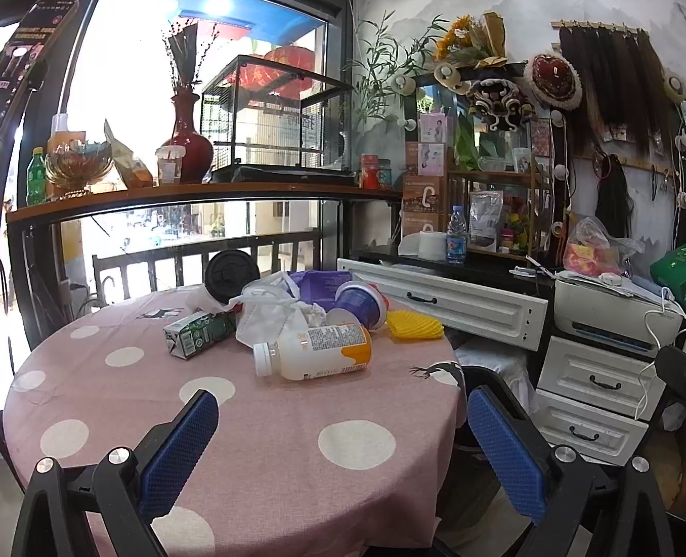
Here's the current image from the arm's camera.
(1) The spot at (324,225) — depth?
Solution: 1823 millimetres.
(2) How far does the camera sit from the spot at (486,180)?
Solution: 1065 millimetres.
(3) Which is nearer in depth, the spot at (308,143) or the spot at (301,170)?
Solution: The spot at (301,170).
(4) closer one? the spot at (225,110) / the spot at (294,526)
Solution: The spot at (294,526).
(5) What's the z-distance of the spot at (249,287) from the camera?
Solution: 444 millimetres.
